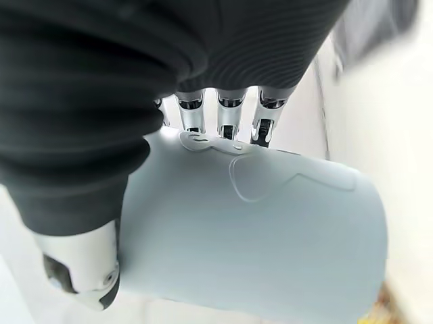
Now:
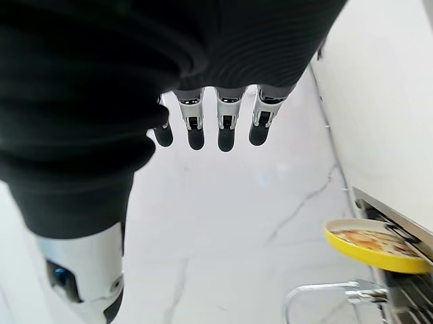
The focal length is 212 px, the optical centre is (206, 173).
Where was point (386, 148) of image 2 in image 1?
[394, 206]
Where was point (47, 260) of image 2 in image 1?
on the gripper
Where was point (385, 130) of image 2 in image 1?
[398, 190]
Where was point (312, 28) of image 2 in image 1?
on the gripper
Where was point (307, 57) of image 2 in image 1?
on the gripper
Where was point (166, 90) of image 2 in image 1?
on the gripper
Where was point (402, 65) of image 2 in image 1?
out of view
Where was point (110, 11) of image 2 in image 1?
on the gripper
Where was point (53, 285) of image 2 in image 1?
on the gripper
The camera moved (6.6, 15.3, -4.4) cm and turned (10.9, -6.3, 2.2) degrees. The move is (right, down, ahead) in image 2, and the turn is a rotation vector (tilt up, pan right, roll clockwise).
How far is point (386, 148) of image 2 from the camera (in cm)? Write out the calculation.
Same point in image 1: (394, 206)
Lens distortion: small
With the camera's turn undone = (394, 206) rotated by (-10.9, 6.3, -2.2) degrees = (454, 247)
Disparity in y = 247 - 148 = 99 px
Pixels from centre = 247 - 173 = 74 px
Depth = (focal length · move down - pixels from centre · move ahead) / disparity = (212 · 15.3 - 74 · (-4.4)) / 99 = (3243.6 - (-325.6)) / 99 = 3569.2 / 99 = 36.1 cm
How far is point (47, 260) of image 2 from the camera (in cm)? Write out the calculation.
Same point in image 1: it moves with the camera, so can't triangulate
Estimated depth ≈ 7.1 cm
